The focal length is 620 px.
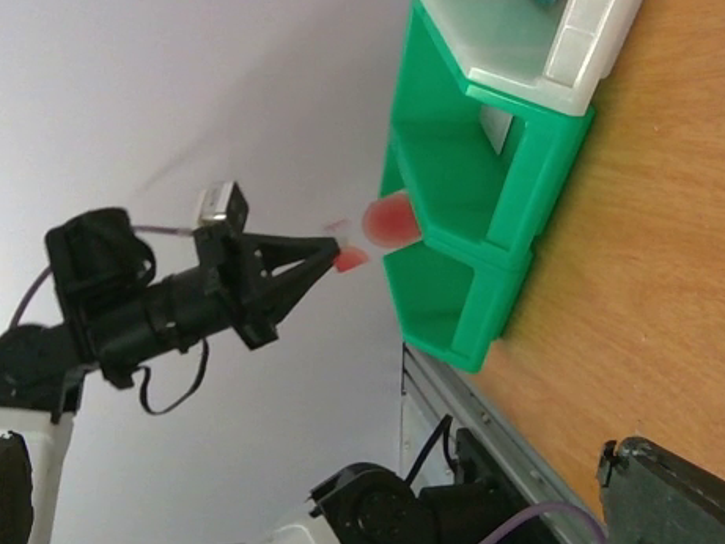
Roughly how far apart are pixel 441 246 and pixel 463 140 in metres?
0.115

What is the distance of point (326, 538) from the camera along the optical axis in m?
0.463

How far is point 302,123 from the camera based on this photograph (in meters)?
0.706

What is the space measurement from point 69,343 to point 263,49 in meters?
0.391

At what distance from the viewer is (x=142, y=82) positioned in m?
0.648

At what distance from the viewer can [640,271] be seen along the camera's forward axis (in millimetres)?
345

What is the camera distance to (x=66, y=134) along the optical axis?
2.093 ft

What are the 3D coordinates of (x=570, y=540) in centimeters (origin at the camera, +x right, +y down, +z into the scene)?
(13.8, 17.9, 43.0)

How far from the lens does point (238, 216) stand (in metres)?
0.522

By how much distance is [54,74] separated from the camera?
24.35 inches

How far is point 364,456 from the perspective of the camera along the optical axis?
84.5 centimetres

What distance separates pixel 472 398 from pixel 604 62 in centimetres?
35.6

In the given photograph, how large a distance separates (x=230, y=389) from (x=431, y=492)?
13.67 inches

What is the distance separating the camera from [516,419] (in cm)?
50.4

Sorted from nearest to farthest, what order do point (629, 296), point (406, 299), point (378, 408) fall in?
1. point (629, 296)
2. point (406, 299)
3. point (378, 408)

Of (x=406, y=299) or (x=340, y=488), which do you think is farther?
(x=406, y=299)

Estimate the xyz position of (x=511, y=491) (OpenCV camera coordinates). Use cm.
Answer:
(11.6, 17.2, 50.2)

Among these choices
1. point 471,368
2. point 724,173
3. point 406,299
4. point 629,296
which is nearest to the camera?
point 724,173

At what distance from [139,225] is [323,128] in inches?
9.45

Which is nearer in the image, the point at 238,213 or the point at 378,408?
the point at 238,213

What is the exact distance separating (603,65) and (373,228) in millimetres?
226

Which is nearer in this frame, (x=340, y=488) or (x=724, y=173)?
(x=724, y=173)

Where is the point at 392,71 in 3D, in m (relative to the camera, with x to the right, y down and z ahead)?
(0.034, -0.232, 0.712)
